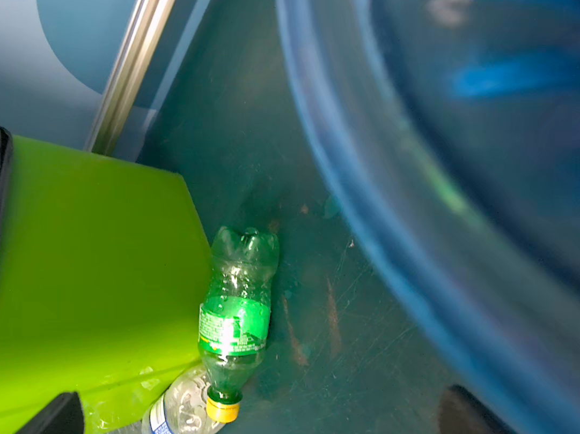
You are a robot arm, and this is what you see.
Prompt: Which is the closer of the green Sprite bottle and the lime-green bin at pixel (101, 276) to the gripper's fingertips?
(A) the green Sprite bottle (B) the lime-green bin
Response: A

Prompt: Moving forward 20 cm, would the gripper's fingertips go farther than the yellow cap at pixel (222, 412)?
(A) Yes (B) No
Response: A

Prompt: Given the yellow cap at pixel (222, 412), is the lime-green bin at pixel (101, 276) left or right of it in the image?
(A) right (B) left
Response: B

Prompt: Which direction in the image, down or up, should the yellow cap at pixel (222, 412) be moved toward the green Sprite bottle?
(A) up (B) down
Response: A

